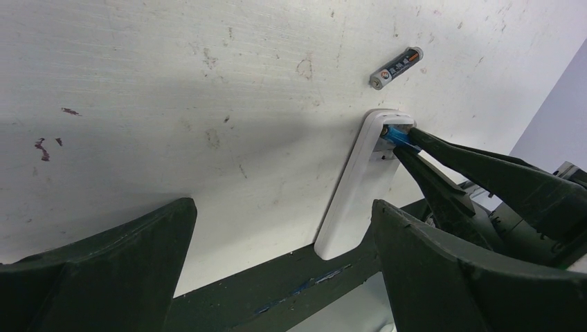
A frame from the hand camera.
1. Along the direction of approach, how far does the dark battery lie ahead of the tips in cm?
8.9 cm
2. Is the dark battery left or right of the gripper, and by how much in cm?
6.9 cm right
